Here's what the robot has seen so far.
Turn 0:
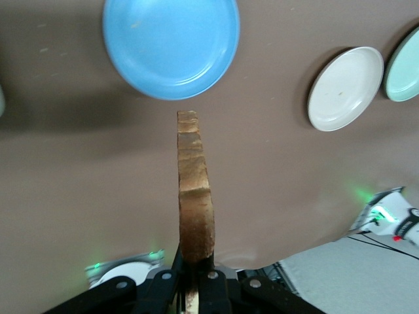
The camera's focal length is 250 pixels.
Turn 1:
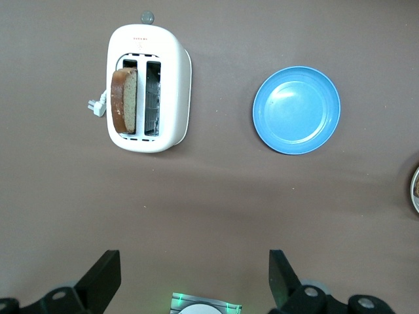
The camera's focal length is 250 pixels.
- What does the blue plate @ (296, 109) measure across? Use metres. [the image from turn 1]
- About 0.199 m.
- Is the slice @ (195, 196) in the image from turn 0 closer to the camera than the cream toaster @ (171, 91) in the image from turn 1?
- Yes.
